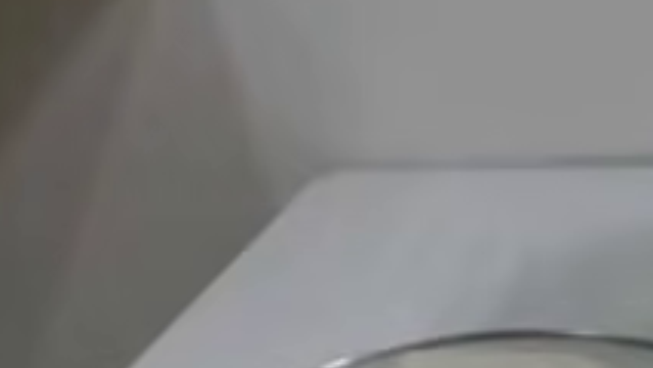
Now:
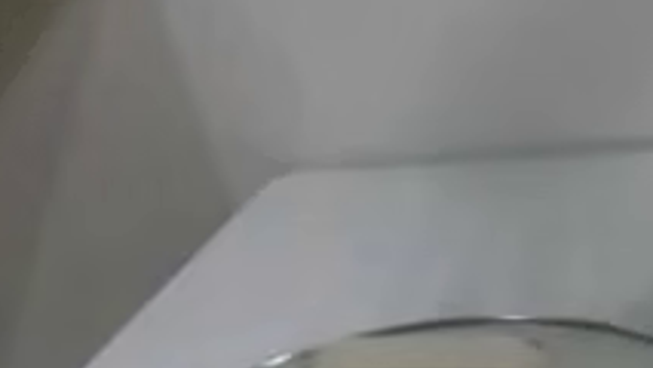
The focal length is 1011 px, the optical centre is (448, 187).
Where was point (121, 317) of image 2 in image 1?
[156, 309]
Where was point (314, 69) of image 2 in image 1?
[363, 69]
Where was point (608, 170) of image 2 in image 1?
out of view
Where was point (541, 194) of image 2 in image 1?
[591, 206]
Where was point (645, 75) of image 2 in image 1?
out of view
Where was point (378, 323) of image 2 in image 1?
[430, 331]
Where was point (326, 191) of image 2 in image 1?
[372, 193]
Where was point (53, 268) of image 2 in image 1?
[91, 257]
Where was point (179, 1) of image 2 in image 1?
out of view
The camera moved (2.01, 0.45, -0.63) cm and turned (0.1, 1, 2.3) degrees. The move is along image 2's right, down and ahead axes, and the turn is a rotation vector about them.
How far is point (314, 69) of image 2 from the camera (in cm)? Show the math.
In image 1: (363, 69)
Lens distortion: small
Corrected for the turn = (363, 69) rotated by (-0.1, -1, -2.3) degrees = (341, 74)
Parallax in x = 341 - 314 = 27 px
Pixels from centre = 341 - 448 = -107 px
Depth = (focal length * move right - pixels from centre * move ahead) / parallax = (1011 * 2.01 - (-107) * (-0.63)) / 27 = (2032.11 - 67.41) / 27 = 1964.7 / 27 = 72.8 cm
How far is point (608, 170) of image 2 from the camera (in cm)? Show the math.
In image 1: out of view, so can't triangulate
Depth ≈ 66.6 cm
